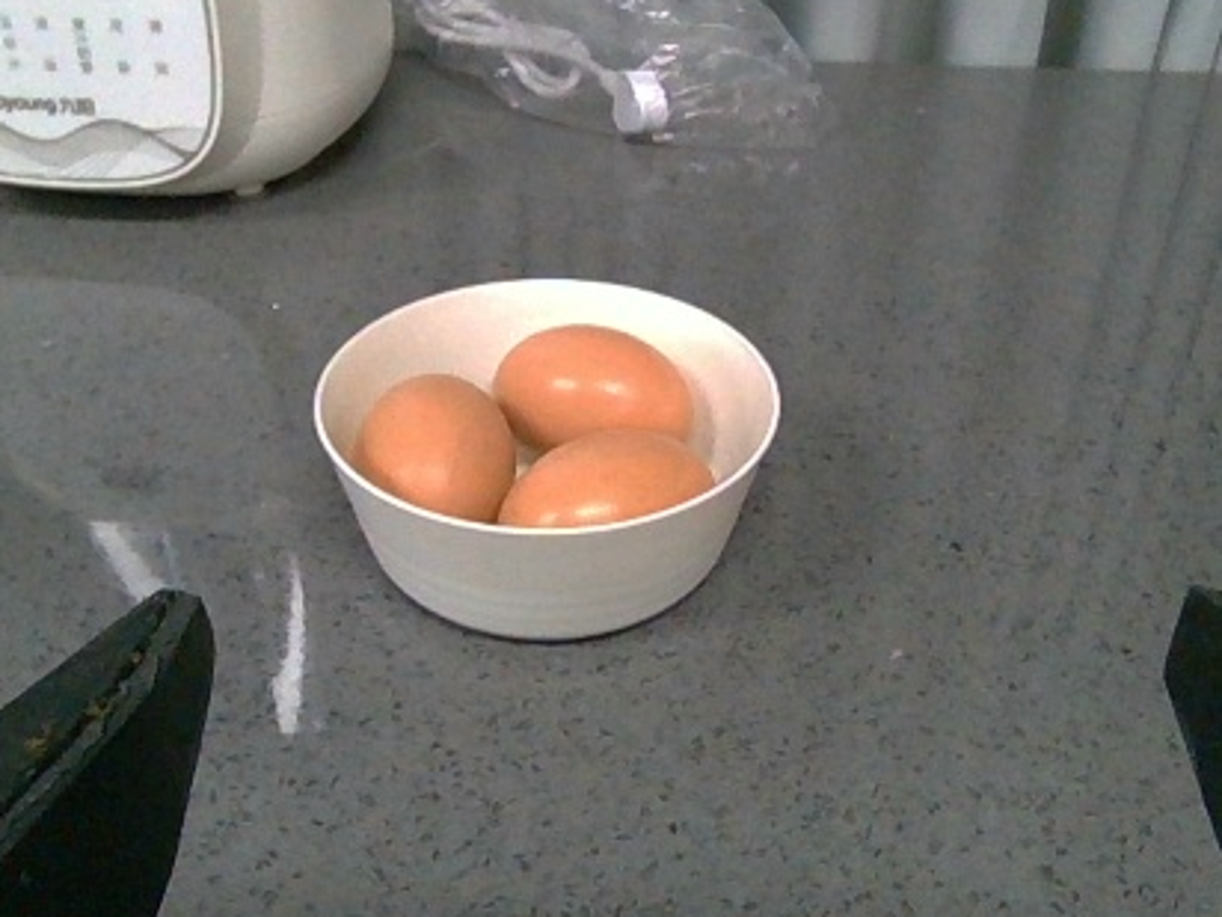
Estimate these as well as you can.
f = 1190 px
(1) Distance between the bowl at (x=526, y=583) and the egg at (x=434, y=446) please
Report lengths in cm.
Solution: 4.5 cm
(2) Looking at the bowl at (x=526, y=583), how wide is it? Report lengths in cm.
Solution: 10.8 cm
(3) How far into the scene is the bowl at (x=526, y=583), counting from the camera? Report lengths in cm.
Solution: 26.8 cm
